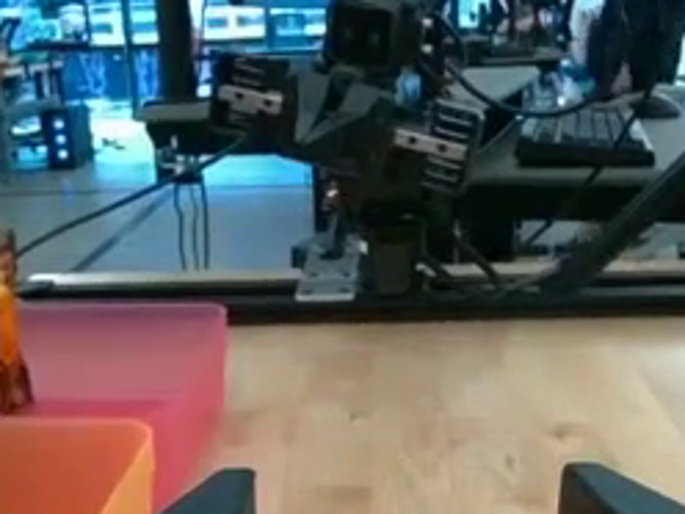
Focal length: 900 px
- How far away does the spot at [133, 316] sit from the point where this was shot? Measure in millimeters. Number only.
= 608
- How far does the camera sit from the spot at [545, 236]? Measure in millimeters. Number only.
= 1076
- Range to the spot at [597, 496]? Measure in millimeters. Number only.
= 93
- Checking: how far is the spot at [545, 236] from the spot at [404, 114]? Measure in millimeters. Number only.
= 517
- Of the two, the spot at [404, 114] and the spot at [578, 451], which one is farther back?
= spot at [404, 114]
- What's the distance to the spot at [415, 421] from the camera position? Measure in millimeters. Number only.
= 571
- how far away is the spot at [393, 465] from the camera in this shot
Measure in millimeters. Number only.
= 513
